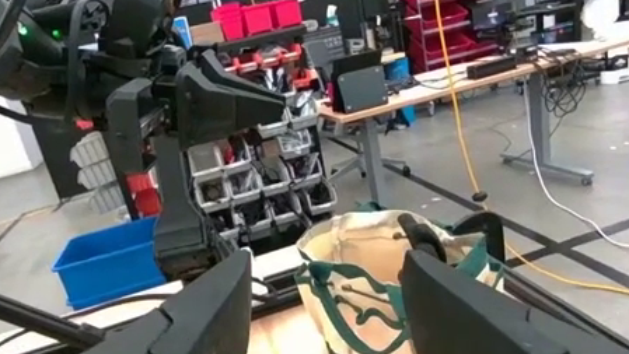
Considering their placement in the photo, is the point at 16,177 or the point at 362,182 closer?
the point at 362,182

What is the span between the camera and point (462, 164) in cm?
361.5

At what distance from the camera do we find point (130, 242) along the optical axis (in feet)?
7.896

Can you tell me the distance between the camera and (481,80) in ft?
8.106

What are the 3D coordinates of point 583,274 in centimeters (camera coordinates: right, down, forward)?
(114.8, 42.2, 200.4)

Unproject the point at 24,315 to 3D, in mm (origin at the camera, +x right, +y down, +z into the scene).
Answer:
(-358, 171, 526)

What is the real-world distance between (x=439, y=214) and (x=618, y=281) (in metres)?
1.068

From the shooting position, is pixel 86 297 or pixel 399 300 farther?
pixel 86 297

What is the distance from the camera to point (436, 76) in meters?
2.751

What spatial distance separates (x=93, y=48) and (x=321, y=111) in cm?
203.9

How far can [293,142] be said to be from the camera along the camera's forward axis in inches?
91.06

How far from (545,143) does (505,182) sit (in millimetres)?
345

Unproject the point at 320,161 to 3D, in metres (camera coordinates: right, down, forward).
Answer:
(0.025, -0.079, 2.403)

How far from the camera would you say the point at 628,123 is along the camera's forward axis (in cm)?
369.4

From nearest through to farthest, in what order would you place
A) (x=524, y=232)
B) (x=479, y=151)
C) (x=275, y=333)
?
1. (x=275, y=333)
2. (x=524, y=232)
3. (x=479, y=151)

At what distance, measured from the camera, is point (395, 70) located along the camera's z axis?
4.709 m

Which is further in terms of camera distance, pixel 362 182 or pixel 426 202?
pixel 362 182

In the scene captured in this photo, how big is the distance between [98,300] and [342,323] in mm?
2094

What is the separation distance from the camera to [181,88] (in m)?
0.312

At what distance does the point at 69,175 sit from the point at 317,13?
123.10 inches

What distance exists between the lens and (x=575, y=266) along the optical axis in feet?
6.827

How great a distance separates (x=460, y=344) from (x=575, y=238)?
256.1 cm

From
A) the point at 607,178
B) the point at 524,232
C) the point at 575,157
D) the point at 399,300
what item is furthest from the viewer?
the point at 575,157
